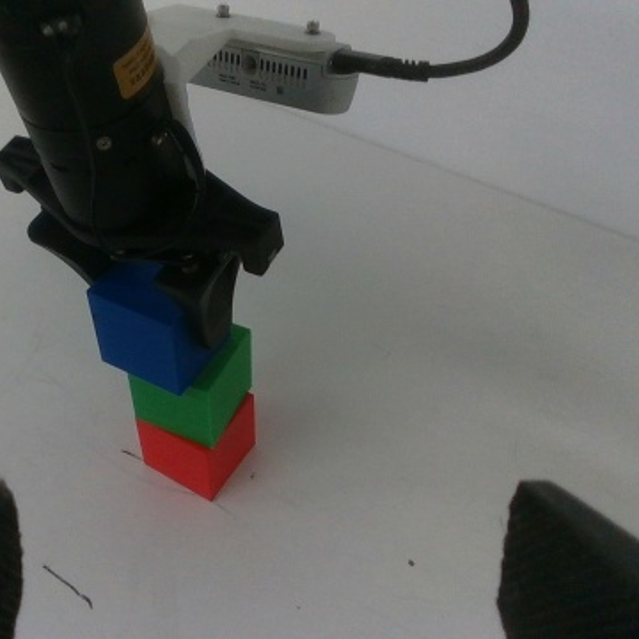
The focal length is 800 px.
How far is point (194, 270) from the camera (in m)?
0.347
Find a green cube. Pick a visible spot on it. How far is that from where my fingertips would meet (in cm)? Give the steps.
Where the fingertips would meet: pixel (267, 532), depth ≈ 11.9 cm
Green cube: pixel (192, 414), depth ≈ 42.6 cm
Forward = object depth - fingertip depth = 42.6 - 11.9 = 30.7 cm
Right of the fingertips ≈ -2.3 cm
Down from the fingertips ≈ 1.9 cm
Straight-line distance = √(forward² + right² + down²) = √(30.7² + (-2.3)² + 1.9²) = 30.8 cm
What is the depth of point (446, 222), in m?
0.639
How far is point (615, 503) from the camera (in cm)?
47.4
